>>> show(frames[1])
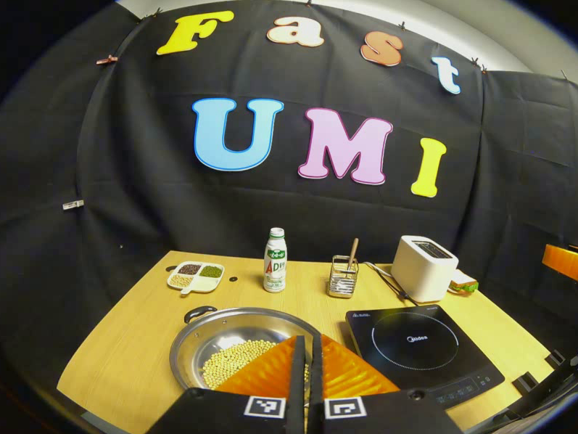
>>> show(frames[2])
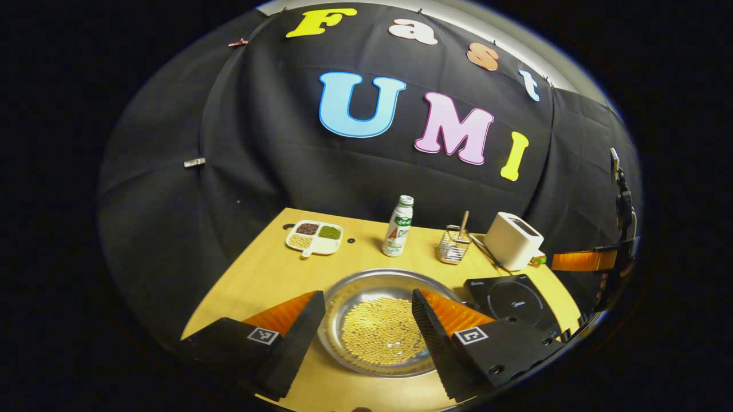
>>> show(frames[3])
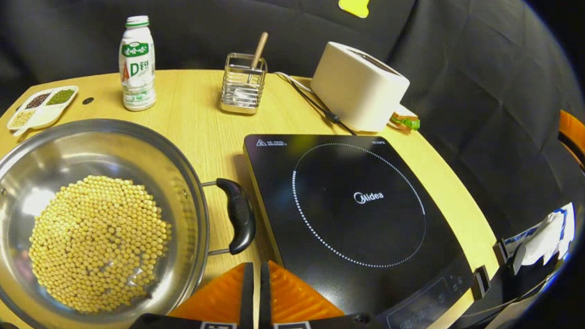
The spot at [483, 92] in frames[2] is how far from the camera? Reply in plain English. The image puts the spot at [483, 92] in frames[2] at a depth of 53.4 centimetres.
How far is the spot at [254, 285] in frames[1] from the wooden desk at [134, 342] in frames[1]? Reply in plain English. Between the spot at [254, 285] in frames[1] and the wooden desk at [134, 342] in frames[1], the distance is 40.3 centimetres.
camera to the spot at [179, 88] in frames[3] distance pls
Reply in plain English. The depth of the spot at [179, 88] in frames[3] is 42.3 centimetres.
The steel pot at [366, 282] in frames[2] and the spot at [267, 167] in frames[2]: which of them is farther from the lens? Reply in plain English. Between the steel pot at [366, 282] in frames[2] and the spot at [267, 167] in frames[2], the one lying at greater depth is the spot at [267, 167] in frames[2].
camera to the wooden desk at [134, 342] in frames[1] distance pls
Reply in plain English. Relative to the camera, the wooden desk at [134, 342] in frames[1] sits at a depth of 34.8 centimetres.
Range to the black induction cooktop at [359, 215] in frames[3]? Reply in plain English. Along the camera's viewing axis, the black induction cooktop at [359, 215] in frames[3] is 23.8 centimetres out.
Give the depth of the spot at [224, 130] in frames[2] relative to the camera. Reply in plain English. The camera is separated from the spot at [224, 130] in frames[2] by 53.5 centimetres.
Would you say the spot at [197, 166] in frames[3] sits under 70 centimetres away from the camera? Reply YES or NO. YES
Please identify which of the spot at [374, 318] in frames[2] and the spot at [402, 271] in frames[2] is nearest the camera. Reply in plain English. Between the spot at [374, 318] in frames[2] and the spot at [402, 271] in frames[2], the lens is nearest to the spot at [374, 318] in frames[2].
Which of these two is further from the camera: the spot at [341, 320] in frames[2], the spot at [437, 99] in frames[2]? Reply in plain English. Between the spot at [341, 320] in frames[2] and the spot at [437, 99] in frames[2], the one lying at greater depth is the spot at [437, 99] in frames[2].
